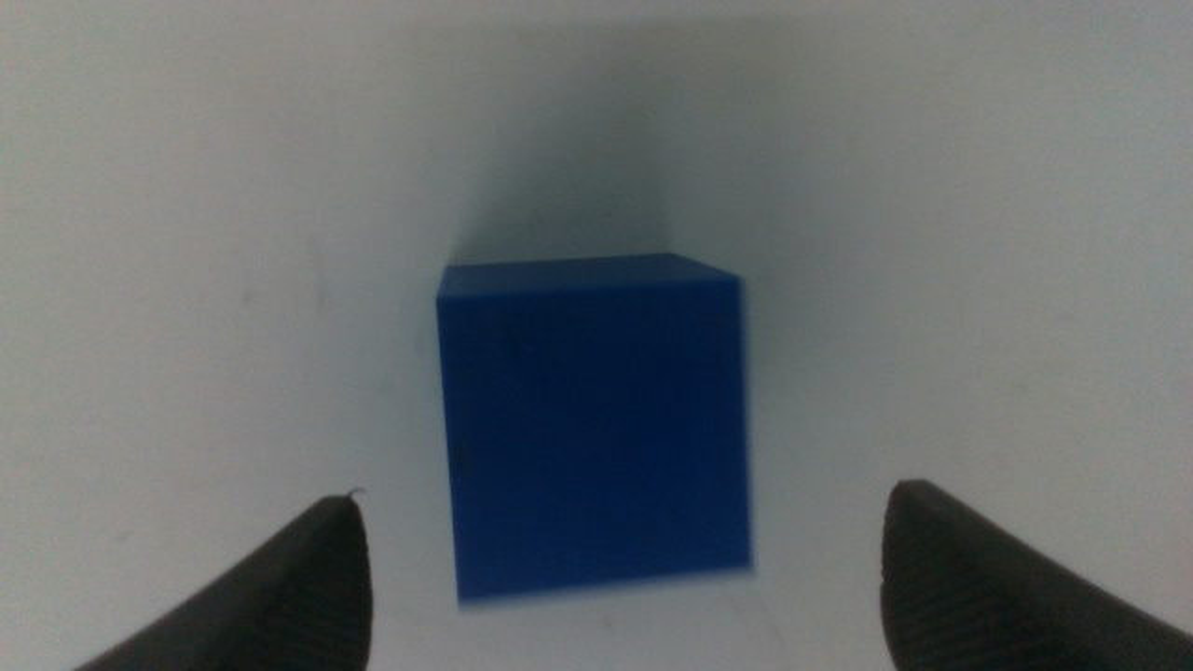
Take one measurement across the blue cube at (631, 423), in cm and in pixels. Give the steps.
Actual span ≈ 5.2 cm
Endpoints: (447, 436), (746, 415)
Apparent span = √((746 − 447)² + (436 − 415)²) = 300 px
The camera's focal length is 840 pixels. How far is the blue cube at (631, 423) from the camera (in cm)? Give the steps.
Depth = focal length × actual span / apparent span = 840 × 5.2 / 300 = 14.6 cm
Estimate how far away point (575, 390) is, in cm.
13.6
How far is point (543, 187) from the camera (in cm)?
17.9
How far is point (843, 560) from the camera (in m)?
0.207
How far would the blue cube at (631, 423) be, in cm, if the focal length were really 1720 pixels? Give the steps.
Depth = focal length × actual span / apparent span = 1720 × 5.2 / 300 = 29.8 cm
